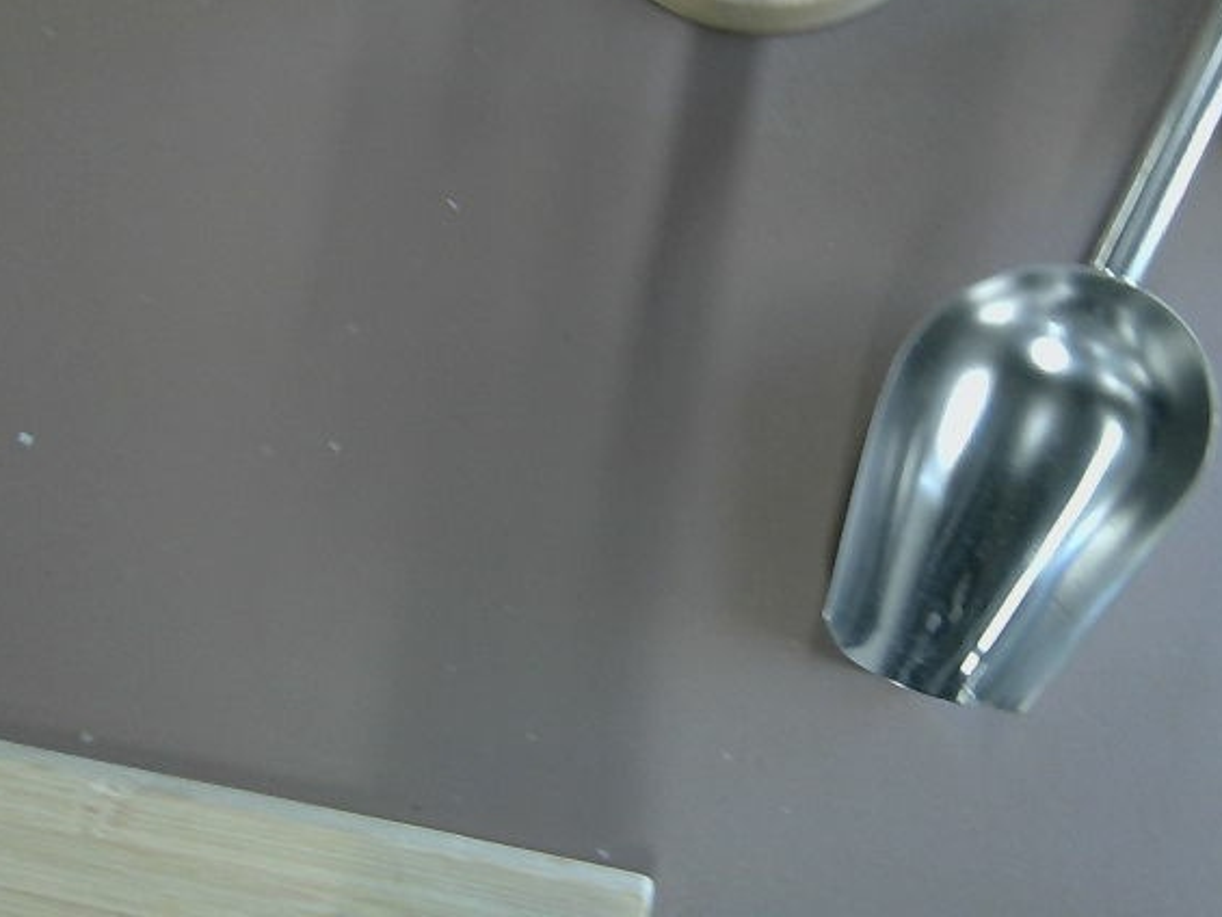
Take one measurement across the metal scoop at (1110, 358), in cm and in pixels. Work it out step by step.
Actual size ≈ 7.7 cm
Edge pixels: (988, 281), (1210, 422)
Apparent size = √((1210 − 988)² + (422 − 281)²) = 263 px
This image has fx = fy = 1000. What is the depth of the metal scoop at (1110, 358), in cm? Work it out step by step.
Distance = focal length × actual size ÷ apparent size = 1000 × 7.7 ÷ 263 = 29.3 cm
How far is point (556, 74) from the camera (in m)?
0.360
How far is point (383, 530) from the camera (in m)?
0.351
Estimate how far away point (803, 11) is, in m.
0.350
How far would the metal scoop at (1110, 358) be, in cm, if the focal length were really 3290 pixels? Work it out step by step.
Distance = focal length × actual size ÷ apparent size = 3290 × 7.7 ÷ 263 = 96.3 cm
